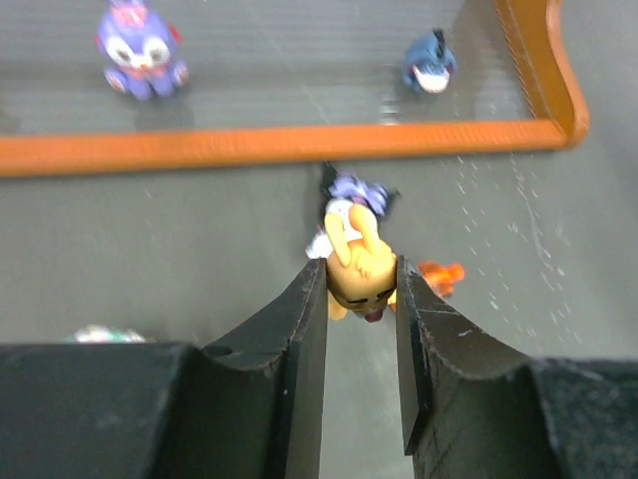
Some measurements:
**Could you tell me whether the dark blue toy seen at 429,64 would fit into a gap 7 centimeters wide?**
Yes

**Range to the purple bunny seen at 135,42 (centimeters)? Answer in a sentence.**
From the lens, the purple bunny seen at 135,42 is about 21.5 centimeters away.

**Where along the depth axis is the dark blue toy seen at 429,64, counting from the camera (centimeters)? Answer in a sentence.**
Looking through the camera, the dark blue toy seen at 429,64 is about 26.8 centimeters away.

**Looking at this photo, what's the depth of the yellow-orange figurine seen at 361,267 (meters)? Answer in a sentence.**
The yellow-orange figurine seen at 361,267 appears at a camera distance of 0.130 meters.

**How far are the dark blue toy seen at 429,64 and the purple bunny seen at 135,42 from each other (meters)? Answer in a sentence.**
The direct distance between the dark blue toy seen at 429,64 and the purple bunny seen at 135,42 works out to 0.165 meters.

